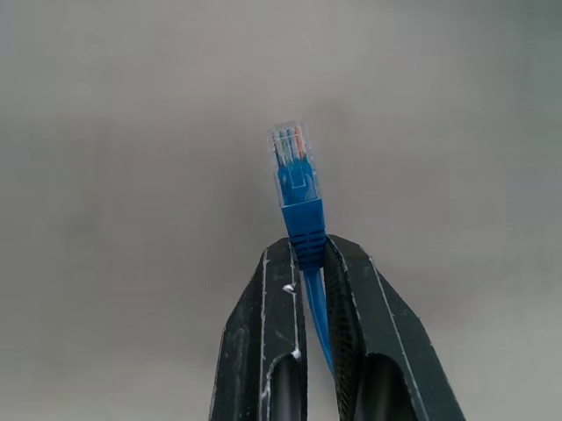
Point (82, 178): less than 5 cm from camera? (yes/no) no
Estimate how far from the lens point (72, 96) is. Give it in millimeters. 104 mm
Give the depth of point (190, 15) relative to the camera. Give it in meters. 0.11 m
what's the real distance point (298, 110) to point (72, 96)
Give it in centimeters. 7 cm
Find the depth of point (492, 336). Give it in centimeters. 11 cm
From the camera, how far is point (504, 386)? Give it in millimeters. 111 mm
